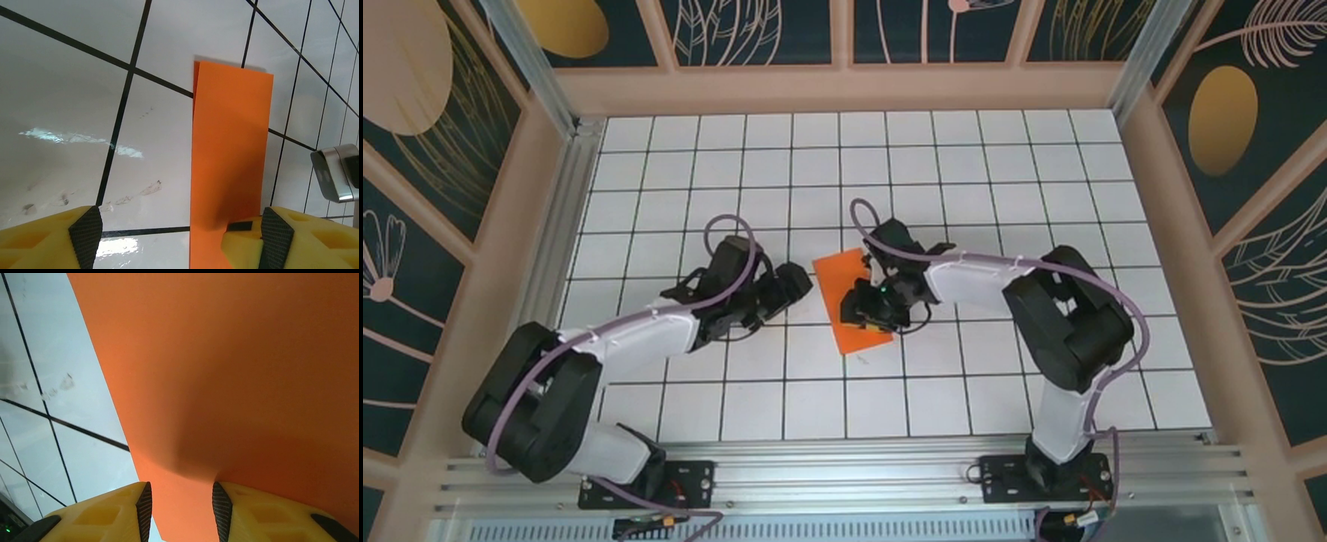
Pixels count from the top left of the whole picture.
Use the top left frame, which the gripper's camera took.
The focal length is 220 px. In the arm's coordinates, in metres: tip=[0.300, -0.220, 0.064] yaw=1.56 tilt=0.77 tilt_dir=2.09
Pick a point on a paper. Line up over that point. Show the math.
Paper: at (231, 145)
Going straight down, the gripper lands at: (122, 184)
Error right in the picture ≈ 0.101 m
Error up in the picture ≈ 0.015 m
Picture right, in the arm's axes = (cos(yaw), sin(yaw)) = (cos(1.56), sin(1.56)) = (0.011, 1.000)
Picture up, in the arm's axes = (-sin(yaw), cos(yaw)) = (-1.000, 0.011)
Move = error right × picture right + error up × picture up = 0.101 × (0.011, 1.000) + 0.015 × (-1.000, 0.011) = (-0.014, 0.101) m
Target = tip + move = (0.300, -0.220) + (-0.014, 0.101) = (0.286, -0.119) m
Distance to move = √((-0.014)² + 0.101²) = 0.102 m
Lined up already (within 0.02 m)? 0.102 ≥ 0.02, so no
